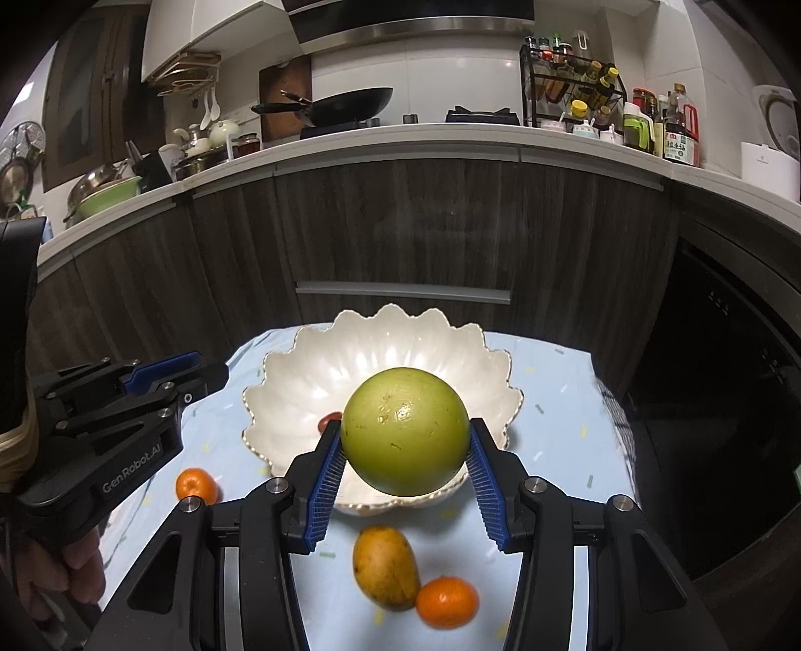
Operator: Starting a slow upward pan at the bottom of the picture, which would a viewer see before the other: the smooth round green fruit at x=404, y=423 or the orange at x=449, y=600?
Robot: The orange
Operator: To slide the blue cloth at x=563, y=434 away from the centre of the photo, which side of it should you push on, right or left?
Robot: Left
Operator: If this image were projected onto a see-through screen, is the blue cloth at x=563, y=434 on the right or left for viewers on the projector's side?
Robot: Right
